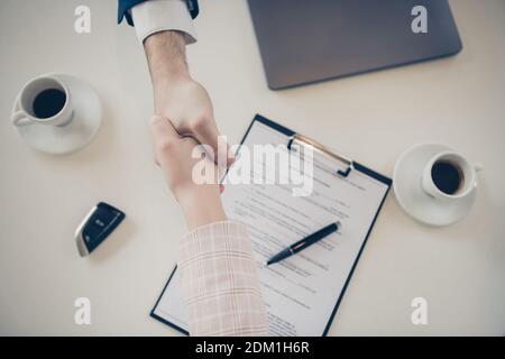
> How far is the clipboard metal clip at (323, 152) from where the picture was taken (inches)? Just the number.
29.2
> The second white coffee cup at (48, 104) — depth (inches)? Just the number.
27.0
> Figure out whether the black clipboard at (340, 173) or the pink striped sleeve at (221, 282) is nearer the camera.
pink striped sleeve
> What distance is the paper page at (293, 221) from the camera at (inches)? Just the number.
28.4
